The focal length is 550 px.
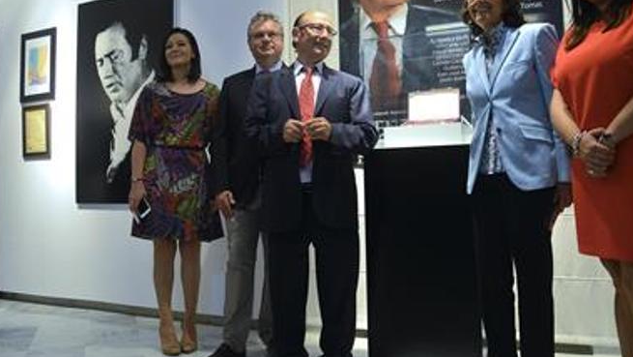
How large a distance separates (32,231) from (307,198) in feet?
9.76

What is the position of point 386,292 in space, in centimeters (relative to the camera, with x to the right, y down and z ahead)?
(27, 44, 214)

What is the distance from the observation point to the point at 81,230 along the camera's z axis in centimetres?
390

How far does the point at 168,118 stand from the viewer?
2.67m

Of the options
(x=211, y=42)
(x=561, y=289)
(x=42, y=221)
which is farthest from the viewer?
(x=42, y=221)

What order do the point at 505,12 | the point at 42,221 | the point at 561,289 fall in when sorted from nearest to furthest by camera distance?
the point at 505,12 → the point at 561,289 → the point at 42,221

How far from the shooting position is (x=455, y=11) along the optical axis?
9.21 ft

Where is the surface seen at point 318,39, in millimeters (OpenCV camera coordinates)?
(7, -546, 2126)

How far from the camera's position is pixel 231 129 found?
251 centimetres

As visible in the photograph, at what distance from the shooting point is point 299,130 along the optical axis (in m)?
2.00

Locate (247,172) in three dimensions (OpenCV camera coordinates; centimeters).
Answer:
(-31, -3, 243)

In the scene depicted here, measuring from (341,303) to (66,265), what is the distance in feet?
8.78

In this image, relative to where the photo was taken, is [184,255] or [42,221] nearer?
[184,255]

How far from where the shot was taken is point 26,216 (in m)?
4.18

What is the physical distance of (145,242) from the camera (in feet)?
11.9

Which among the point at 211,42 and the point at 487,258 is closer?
the point at 487,258

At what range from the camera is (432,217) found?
6.74 ft

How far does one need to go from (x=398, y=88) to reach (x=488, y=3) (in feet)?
3.58

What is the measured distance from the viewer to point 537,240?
69.3 inches

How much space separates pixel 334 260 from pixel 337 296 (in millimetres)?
137

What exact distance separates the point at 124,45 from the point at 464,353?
2901mm

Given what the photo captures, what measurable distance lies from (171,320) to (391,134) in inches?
57.3
